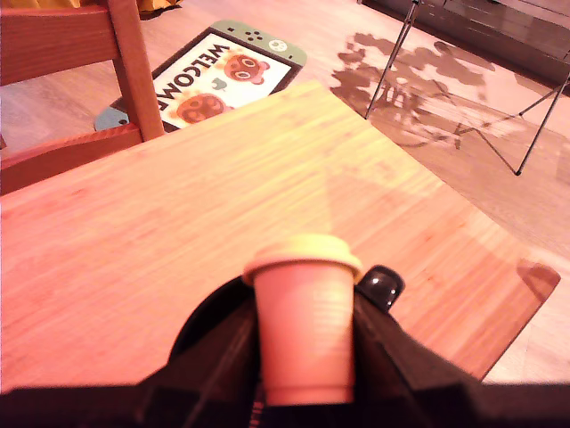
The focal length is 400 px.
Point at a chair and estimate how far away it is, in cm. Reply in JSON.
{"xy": [76, 41], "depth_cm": 38.0}
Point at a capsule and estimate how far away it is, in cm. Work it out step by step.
Location: (303, 316)
Opposite edges: (301, 235), (308, 405)
Size in the image = sqrt((308 - 301)^2 + (405 - 235)^2) = 170 px
Physical size: about 4.2 cm
Distance from the camera = focal length * physical size / size in the image = 400 * 4.2 / 170 = 9.9 cm
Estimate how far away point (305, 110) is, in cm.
35.7
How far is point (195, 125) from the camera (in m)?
0.32
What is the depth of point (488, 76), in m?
1.95
